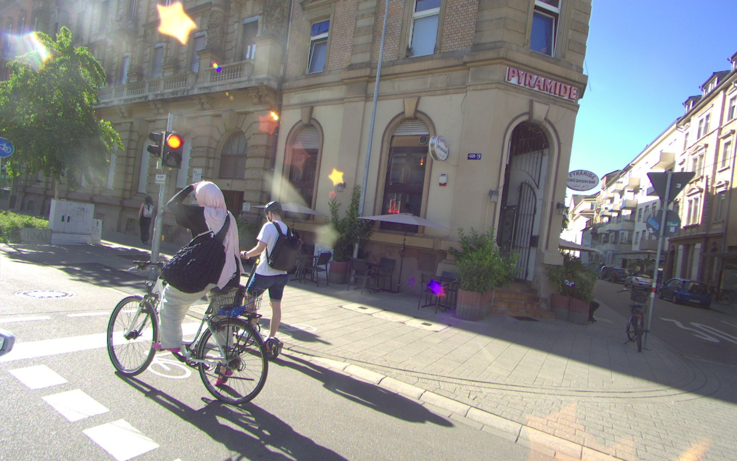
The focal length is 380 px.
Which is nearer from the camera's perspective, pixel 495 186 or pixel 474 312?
pixel 474 312

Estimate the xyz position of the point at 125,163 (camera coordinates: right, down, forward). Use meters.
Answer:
(-12.54, -3.82, 19.43)

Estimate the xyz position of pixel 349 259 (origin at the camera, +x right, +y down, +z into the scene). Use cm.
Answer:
(-61, 53, 1150)

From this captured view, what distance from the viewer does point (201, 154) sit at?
16.1m

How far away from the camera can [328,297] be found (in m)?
8.92

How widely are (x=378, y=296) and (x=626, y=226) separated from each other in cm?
5030

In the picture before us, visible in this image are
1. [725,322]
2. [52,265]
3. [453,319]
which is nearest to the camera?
[453,319]

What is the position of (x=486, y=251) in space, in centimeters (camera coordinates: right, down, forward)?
(282, 26, 921)

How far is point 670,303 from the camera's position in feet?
70.5

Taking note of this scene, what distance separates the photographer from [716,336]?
1149cm

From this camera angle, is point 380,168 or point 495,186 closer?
point 495,186

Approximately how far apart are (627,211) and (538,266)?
52457 millimetres

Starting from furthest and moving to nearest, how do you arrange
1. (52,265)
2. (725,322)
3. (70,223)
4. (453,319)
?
1. (725,322)
2. (70,223)
3. (52,265)
4. (453,319)

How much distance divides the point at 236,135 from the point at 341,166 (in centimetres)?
614

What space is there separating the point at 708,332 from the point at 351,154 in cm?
1274

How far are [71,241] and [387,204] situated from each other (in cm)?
1107

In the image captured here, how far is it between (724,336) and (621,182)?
5257 centimetres

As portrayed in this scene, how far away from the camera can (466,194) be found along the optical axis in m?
9.98

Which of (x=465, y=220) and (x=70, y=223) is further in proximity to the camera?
(x=70, y=223)

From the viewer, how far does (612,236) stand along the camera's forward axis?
199 feet

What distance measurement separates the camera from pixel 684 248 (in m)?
31.3

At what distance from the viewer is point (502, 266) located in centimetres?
891

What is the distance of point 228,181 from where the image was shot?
15.4 m
